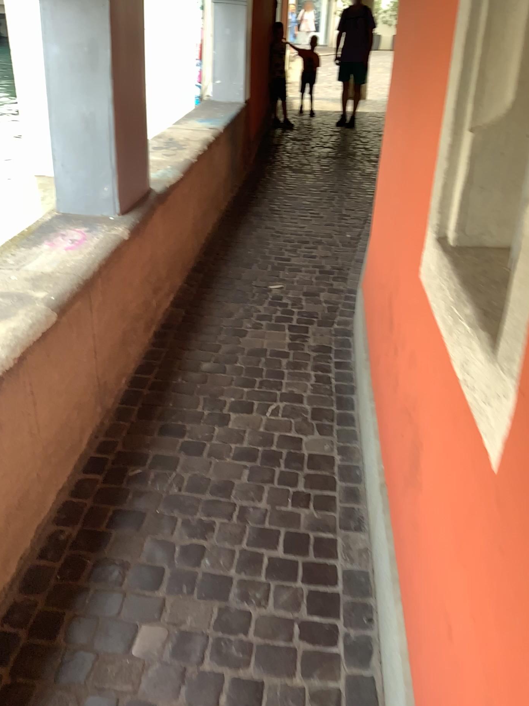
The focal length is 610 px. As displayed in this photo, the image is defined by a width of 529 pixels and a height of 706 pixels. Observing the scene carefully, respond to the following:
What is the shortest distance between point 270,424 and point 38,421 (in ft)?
3.02

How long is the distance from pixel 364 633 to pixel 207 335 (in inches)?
66.6

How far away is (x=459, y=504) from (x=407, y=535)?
40cm

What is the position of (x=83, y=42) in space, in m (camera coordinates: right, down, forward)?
(-0.68, -1.17, 2.29)

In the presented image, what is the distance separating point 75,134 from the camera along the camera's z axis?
2466 millimetres

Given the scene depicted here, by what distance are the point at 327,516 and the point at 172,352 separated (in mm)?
1177

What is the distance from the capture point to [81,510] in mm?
1950

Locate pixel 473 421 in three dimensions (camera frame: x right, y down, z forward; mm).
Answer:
(355, 116, 1044)

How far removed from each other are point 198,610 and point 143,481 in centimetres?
55

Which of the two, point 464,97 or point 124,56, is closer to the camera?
point 464,97

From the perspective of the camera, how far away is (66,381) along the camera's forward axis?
6.44 ft

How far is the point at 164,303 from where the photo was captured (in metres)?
3.10

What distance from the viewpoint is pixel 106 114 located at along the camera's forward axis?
95.2 inches

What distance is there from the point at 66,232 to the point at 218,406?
92cm

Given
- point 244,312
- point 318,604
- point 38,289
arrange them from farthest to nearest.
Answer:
1. point 244,312
2. point 38,289
3. point 318,604

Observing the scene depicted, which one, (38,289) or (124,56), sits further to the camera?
(124,56)

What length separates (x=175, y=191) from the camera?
3218 millimetres

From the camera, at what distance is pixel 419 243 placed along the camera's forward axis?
1.75m

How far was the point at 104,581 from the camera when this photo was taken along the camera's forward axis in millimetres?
1718

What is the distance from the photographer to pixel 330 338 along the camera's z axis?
2.99 metres

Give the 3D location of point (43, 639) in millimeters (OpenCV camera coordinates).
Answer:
(-561, 727, 1560)

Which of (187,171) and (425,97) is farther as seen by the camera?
(187,171)

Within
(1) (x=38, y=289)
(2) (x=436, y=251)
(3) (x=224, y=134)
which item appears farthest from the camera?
(3) (x=224, y=134)
